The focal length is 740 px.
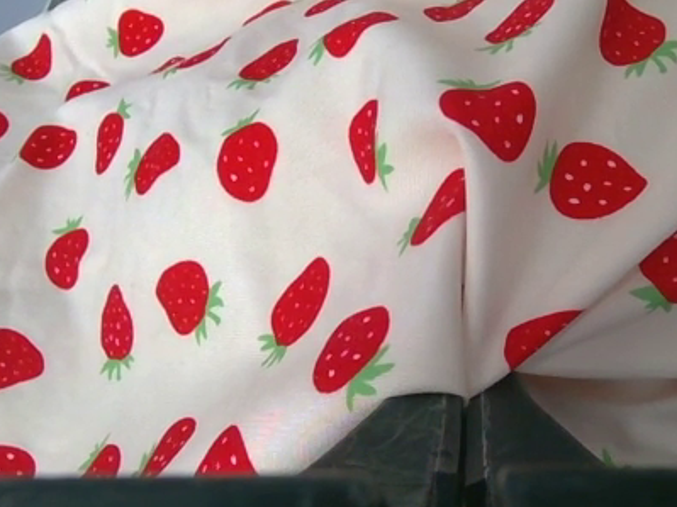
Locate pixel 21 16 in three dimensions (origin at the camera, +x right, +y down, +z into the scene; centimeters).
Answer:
(-24.2, -18.6, 63.1)

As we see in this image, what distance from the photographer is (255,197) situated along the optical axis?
0.519 ft

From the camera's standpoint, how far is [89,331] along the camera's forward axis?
7.45 inches

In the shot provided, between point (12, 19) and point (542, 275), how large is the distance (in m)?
0.628

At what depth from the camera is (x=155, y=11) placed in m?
0.250

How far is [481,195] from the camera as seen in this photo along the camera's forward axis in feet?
0.364

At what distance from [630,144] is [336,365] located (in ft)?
0.203

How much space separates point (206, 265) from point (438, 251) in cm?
6.7

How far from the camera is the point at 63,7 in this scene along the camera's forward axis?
0.275 meters

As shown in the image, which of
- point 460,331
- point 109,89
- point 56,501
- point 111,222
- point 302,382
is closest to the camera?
point 56,501

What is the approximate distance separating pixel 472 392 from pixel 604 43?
0.067m

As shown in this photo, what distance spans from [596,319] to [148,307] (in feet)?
0.342

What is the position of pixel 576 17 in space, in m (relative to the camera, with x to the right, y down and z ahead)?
(0.042, -0.042, 0.126)

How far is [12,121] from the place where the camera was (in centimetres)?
24.5

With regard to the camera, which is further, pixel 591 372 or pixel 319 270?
pixel 319 270

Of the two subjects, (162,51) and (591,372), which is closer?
(591,372)

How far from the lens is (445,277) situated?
4.36 inches

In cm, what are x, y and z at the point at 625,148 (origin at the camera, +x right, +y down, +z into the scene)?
(4.8, -1.8, 11.8)

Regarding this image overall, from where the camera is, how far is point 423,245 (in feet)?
0.384

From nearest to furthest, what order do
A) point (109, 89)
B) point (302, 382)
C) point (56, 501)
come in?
1. point (56, 501)
2. point (302, 382)
3. point (109, 89)

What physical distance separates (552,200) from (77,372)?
0.125 metres

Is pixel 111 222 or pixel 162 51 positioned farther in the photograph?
pixel 162 51

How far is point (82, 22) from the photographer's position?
26.7 centimetres
